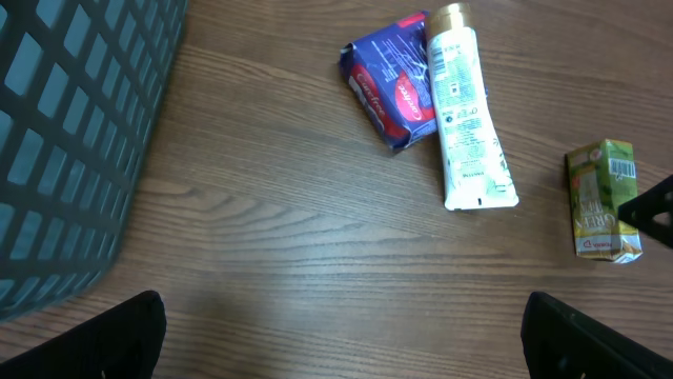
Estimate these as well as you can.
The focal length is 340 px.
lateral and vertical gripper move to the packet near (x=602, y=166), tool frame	right by 30.1 centimeters, down by 7.4 centimeters
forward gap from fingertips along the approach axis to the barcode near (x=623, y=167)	28.4 centimeters
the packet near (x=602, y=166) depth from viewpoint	38.6 centimeters
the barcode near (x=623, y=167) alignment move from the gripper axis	right by 32.2 centimeters, down by 7.3 centimeters
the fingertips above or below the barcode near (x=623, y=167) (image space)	below
